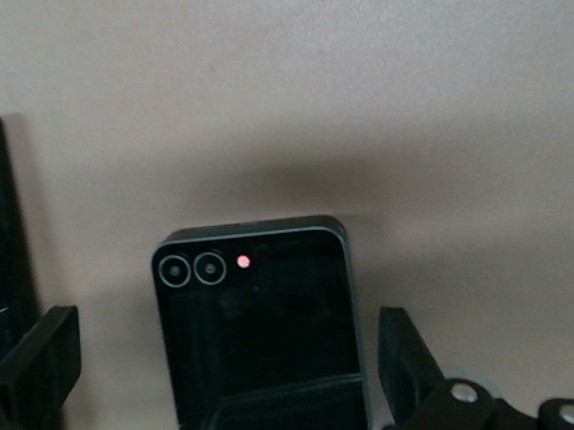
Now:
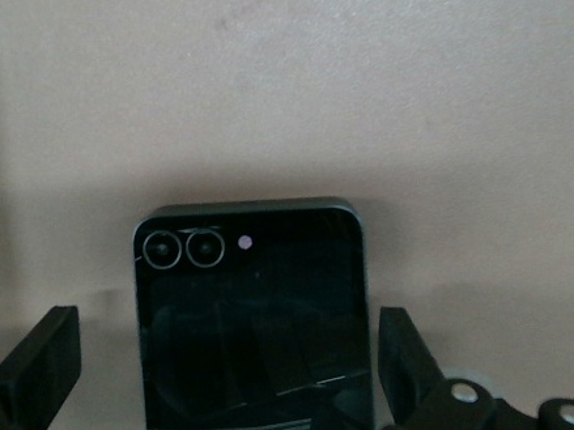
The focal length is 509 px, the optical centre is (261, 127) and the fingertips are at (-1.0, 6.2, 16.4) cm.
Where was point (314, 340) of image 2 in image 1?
[309, 346]
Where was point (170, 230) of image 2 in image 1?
[180, 254]
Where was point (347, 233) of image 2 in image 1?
[330, 251]
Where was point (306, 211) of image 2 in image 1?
[293, 233]
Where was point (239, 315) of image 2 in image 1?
[244, 322]
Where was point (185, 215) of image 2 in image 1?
[191, 241]
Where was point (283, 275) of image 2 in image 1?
[278, 288]
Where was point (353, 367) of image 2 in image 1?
[346, 373]
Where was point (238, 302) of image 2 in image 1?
[241, 311]
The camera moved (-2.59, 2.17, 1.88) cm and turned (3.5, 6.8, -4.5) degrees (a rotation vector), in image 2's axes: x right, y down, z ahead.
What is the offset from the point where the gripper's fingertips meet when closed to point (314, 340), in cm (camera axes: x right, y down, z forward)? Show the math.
In image 1: (309, 346)
Lens distortion: small
With the camera's turn undone = (309, 346) rotated by (-3.5, -6.8, 4.5) degrees = (230, 384)
Disparity in x = 230 - 314 = -84 px
Pixels from centre = 230 - 261 = -31 px
Depth = (focal length * move right - pixels from centre * move ahead) / disparity = (509 * (-2.59) - (-31) * 1.88) / (-84) = (-1318.31 - (-58.28)) / (-84) = -1260.03 / (-84) = 15.0 cm
Right of the camera = (x - centre x) * depth / focal length = (314 - 261) * 15.0 / 509 = 1.6 cm
Down from the camera = (y - centre y) * depth / focal length = (340 - 127) * 15.0 / 509 = 6.3 cm
Offset = (right, down, depth) - fingertips = (1.6, 6.3, 15.0) - (-1.0, 6.2, 16.4) = (2.6, 0.1, -1.4) cm
Would closing now pinch that exact spot? maybe
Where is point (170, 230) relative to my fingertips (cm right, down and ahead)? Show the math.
In image 1: (180, 254)
Lens distortion: small
With the camera's turn undone = (180, 254) rotated by (-3.5, -6.8, 4.5) degrees = (103, 282)
Disparity in x = 103 - 170 = -67 px
Pixels from centre = 103 - 261 = -158 px
Depth = (focal length * move right - pixels from centre * move ahead) / disparity = (509 * (-2.59) - (-158) * 1.88) / (-67) = (-1318.31 - (-297.04)) / (-67) = -1021.27 / (-67) = 15.2 cm
Right of the camera = (x - centre x) * depth / focal length = (170 - 261) * 15.2 / 509 = -2.7 cm
Down from the camera = (y - centre y) * depth / focal length = (230 - 127) * 15.2 / 509 = 3.1 cm
Offset = (right, down, depth) - fingertips = (-2.7, 3.1, 15.2) - (-1.0, 6.2, 16.4) = (-1.7, -3.1, -1.2) cm
Would closing now pinch that exact spot? no
